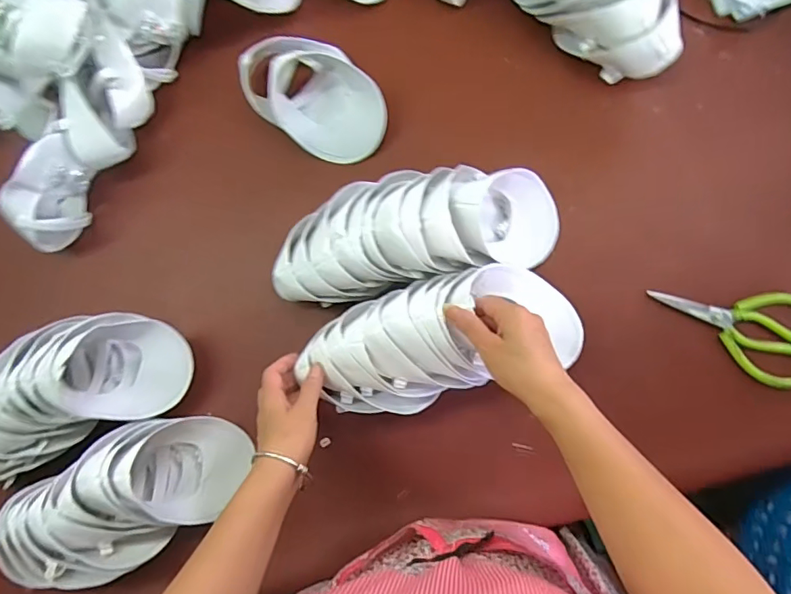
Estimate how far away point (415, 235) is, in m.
0.54
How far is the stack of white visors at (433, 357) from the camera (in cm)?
56.1
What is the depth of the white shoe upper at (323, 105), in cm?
65.1
